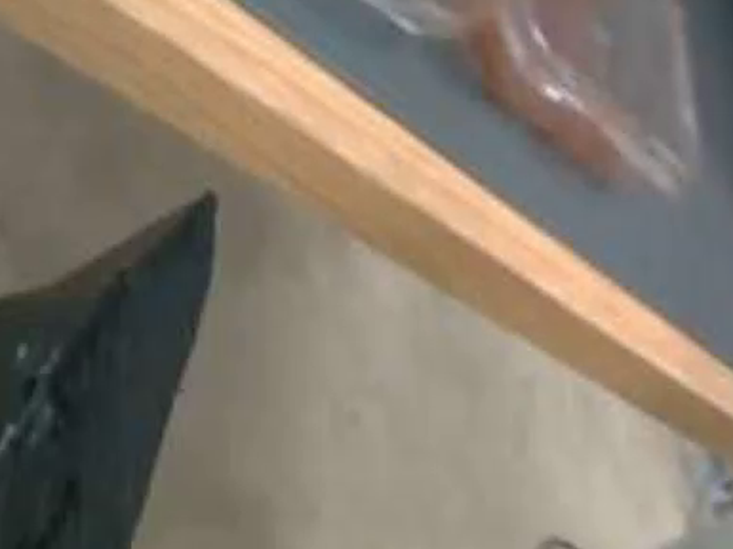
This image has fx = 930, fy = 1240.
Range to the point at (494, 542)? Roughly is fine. Approximately 1320 millimeters.
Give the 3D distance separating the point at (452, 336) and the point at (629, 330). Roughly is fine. Approximately 1098 millimeters.
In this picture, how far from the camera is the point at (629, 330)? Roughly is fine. Approximately 309 millimeters.
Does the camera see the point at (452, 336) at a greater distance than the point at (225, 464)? Yes.
